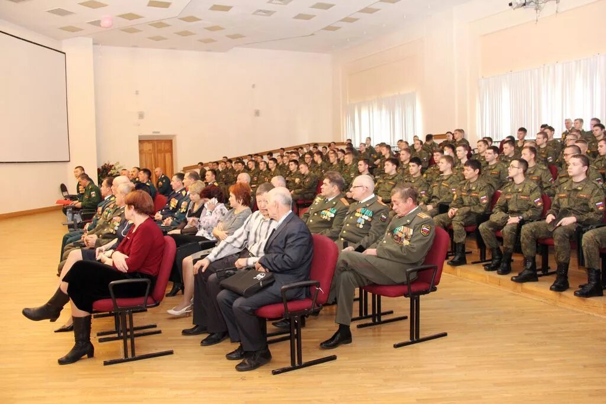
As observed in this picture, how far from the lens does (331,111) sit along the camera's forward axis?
19.1m

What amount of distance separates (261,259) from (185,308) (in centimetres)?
148

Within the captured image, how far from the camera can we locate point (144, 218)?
3.87 metres

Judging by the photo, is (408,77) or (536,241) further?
(408,77)

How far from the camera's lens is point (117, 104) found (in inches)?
638

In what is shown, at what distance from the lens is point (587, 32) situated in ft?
32.4

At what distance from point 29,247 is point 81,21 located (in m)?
6.72

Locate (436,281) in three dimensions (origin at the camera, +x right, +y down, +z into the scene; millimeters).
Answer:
(973, 581, 3916)

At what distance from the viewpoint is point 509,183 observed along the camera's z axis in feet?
18.7

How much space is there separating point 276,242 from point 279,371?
82 cm

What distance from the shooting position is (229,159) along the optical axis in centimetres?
1748

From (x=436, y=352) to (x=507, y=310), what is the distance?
3.90 feet

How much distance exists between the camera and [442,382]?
3.19m

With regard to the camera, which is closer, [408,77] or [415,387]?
[415,387]

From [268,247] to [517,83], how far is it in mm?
9587

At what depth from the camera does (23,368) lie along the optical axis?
3586 mm

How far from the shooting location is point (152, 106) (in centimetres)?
1669

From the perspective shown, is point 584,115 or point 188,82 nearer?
point 584,115

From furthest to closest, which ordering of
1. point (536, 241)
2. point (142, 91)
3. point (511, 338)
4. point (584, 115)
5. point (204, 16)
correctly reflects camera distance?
point (142, 91)
point (204, 16)
point (584, 115)
point (536, 241)
point (511, 338)

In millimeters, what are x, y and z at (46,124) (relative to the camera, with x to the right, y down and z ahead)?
(-6533, -1982, 13672)

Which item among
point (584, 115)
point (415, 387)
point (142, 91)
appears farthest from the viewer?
point (142, 91)

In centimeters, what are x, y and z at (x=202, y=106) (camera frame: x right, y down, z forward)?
(-326, -309, 1736)

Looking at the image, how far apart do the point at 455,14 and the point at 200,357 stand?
37.2ft
